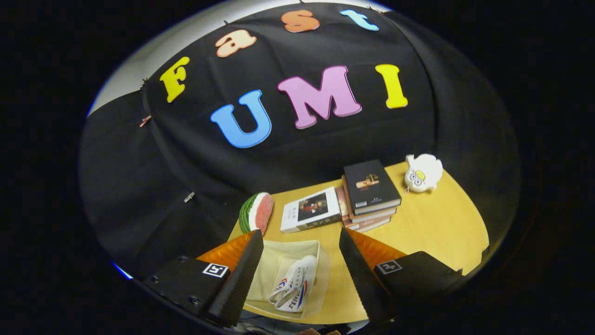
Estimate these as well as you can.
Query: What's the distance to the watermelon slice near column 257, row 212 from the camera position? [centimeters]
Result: approx. 65.7 cm
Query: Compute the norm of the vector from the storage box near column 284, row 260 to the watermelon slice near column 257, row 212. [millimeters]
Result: approx. 287 mm
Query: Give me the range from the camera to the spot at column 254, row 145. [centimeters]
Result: approx. 83.9 cm
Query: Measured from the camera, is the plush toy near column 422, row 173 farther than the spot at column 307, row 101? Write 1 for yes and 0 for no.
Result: 0
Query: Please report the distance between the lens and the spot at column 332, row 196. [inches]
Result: approx. 24.7 in
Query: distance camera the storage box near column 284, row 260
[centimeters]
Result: approx. 45.5 cm
